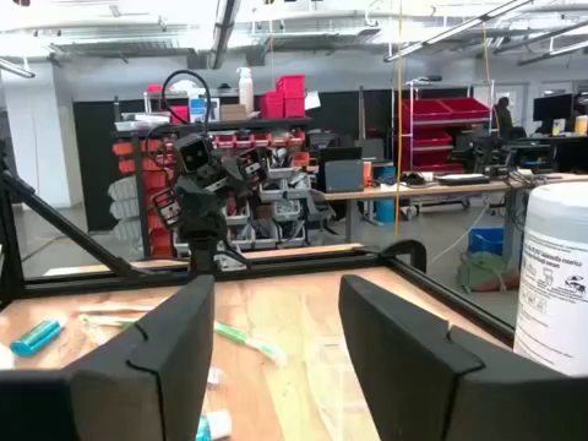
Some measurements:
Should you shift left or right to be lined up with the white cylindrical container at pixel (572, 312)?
right
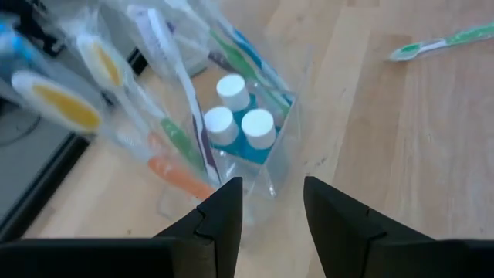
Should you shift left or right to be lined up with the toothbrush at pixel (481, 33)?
right
